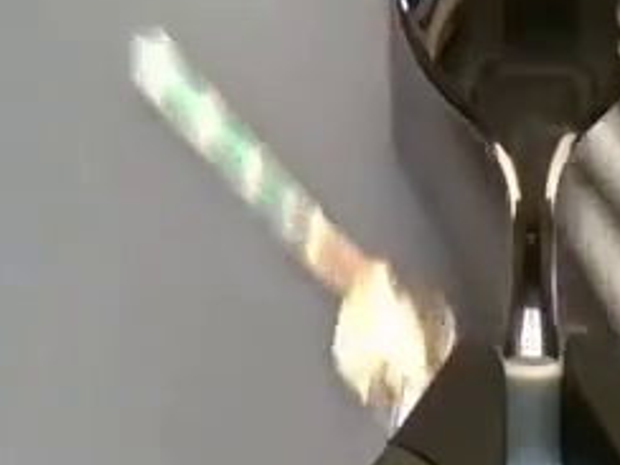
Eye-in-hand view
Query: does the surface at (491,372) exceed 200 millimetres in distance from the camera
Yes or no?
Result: no
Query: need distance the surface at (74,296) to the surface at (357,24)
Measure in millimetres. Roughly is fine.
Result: approx. 153 millimetres
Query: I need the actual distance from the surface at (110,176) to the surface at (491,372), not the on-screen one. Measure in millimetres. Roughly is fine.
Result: approx. 233 millimetres
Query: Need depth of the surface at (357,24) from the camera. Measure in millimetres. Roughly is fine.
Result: approx. 342 millimetres
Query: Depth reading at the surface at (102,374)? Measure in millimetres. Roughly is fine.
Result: approx. 269 millimetres
